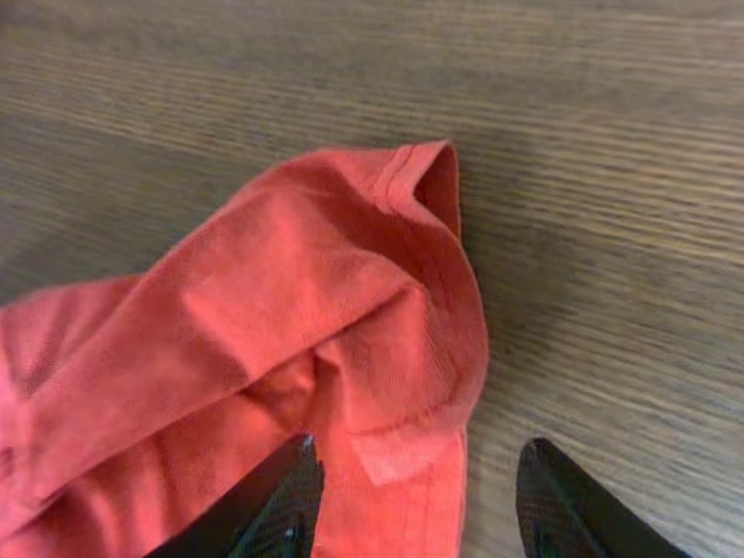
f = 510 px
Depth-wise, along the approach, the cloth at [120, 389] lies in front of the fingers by 3.3 cm.
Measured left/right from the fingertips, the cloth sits 7.7 cm to the left.
